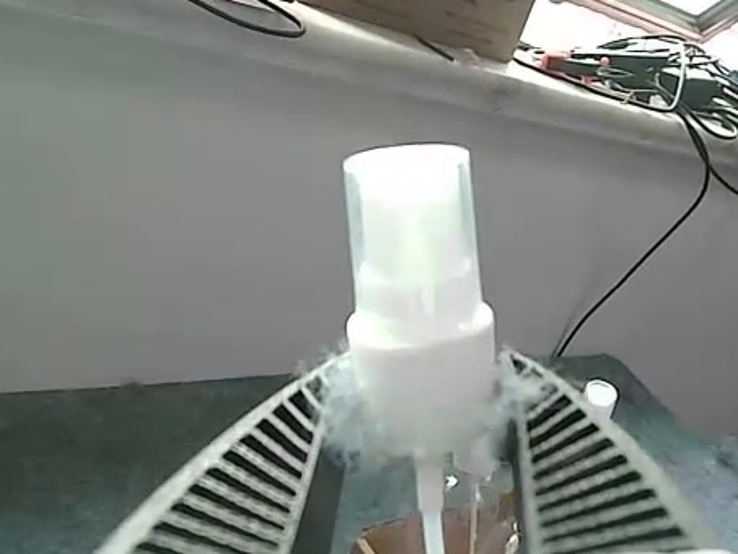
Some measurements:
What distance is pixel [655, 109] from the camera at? It's about 0.695 meters away.
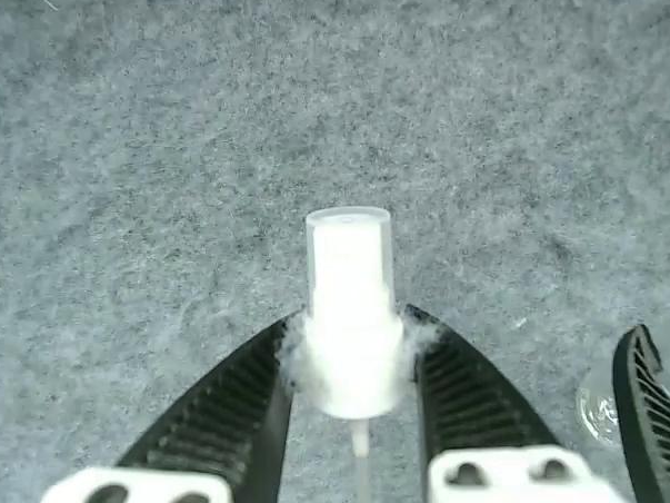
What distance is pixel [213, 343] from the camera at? It's about 0.216 meters away.
